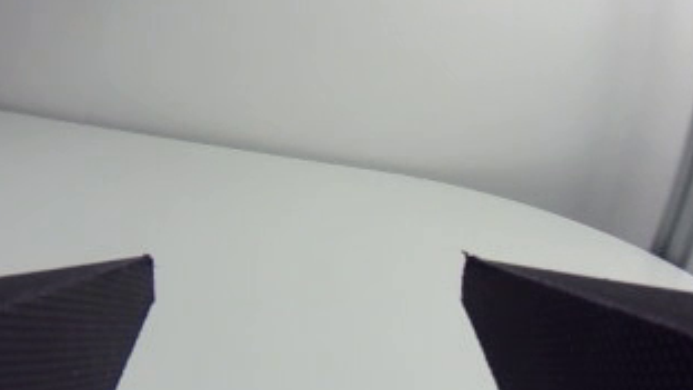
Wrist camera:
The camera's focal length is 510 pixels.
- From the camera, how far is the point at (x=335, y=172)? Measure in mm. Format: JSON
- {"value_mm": 764}
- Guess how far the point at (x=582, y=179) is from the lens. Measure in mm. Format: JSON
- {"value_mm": 858}
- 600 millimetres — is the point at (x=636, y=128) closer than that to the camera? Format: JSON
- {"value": false}
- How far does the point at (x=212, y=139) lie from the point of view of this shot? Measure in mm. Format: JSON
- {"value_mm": 806}
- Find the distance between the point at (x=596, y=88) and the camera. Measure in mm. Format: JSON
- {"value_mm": 794}
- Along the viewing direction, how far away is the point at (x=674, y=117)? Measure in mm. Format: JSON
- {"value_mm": 821}
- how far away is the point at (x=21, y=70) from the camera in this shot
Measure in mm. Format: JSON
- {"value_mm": 739}
